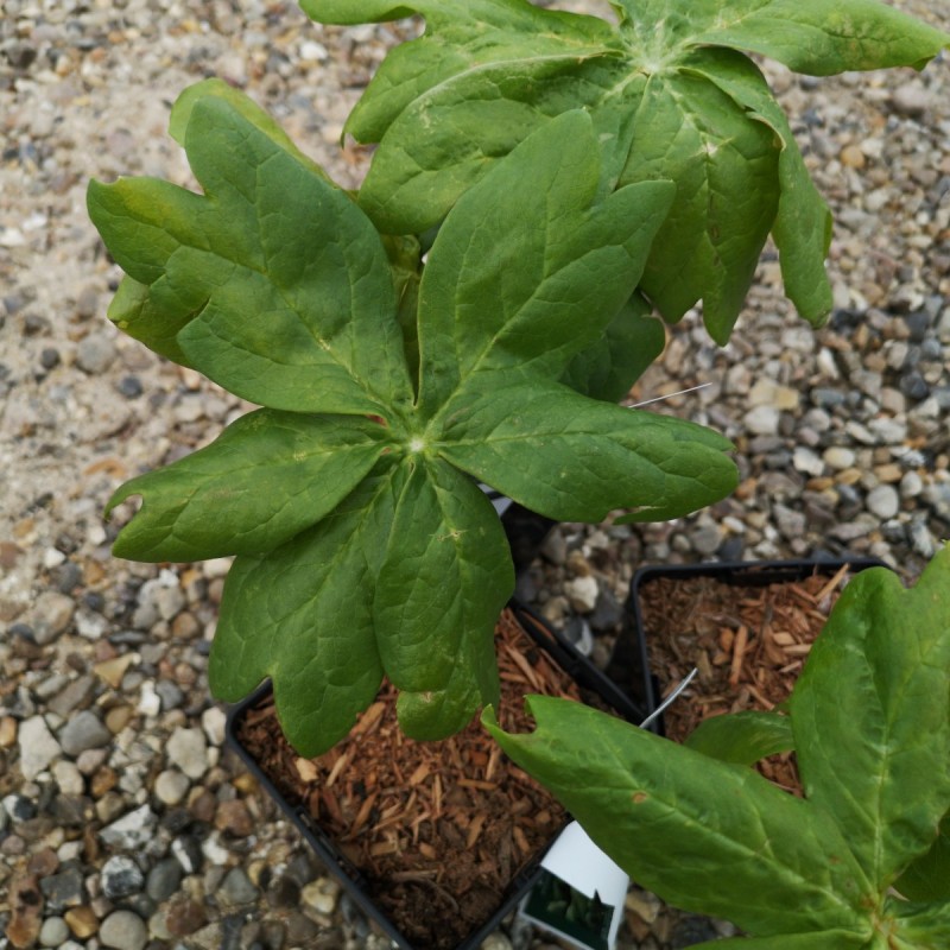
foreground pick, the podophyllum peltatum plant @ (384, 415) vs the white stone @ (36, 747) = The podophyllum peltatum plant.
the black plastic pot @ (723, 572) or the surface at (436, 35) farther away = The black plastic pot @ (723, 572).
depth reading for the surface at (340, 626) = 0.406 metres.
